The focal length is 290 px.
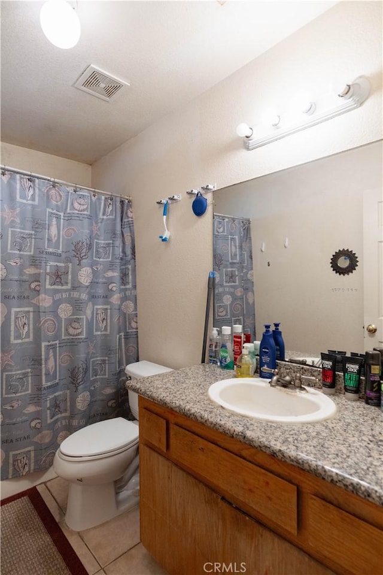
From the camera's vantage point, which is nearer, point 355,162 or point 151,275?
point 355,162

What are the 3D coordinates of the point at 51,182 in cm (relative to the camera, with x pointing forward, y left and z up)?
(192, 92, 69)

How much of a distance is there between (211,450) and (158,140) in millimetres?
1947

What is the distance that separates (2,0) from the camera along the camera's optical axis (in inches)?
46.2

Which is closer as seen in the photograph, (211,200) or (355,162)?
(355,162)

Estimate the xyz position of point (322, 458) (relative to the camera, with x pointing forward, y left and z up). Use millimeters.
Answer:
(718, -324, -423)

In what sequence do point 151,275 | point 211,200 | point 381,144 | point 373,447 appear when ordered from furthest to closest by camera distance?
point 151,275 → point 211,200 → point 381,144 → point 373,447

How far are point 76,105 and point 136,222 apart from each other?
0.84 metres

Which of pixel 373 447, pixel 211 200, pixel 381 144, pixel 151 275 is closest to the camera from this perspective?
pixel 373 447

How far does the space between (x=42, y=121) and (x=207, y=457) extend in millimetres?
2316

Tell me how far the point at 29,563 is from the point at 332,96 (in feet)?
7.97

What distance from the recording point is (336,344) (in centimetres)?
121

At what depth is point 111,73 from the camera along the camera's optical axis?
62.6 inches

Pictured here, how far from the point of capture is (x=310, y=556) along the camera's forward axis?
2.40 feet

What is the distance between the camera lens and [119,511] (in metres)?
1.64

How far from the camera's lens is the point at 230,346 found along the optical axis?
1.56 metres

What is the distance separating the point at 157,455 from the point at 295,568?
0.60 metres

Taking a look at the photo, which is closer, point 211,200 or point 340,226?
point 340,226

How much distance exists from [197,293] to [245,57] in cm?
127

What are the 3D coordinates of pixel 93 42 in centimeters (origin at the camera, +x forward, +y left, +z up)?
(139, 47, 117)

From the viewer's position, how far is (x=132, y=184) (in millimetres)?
2311

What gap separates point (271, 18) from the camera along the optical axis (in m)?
1.26

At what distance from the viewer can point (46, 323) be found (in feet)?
6.18
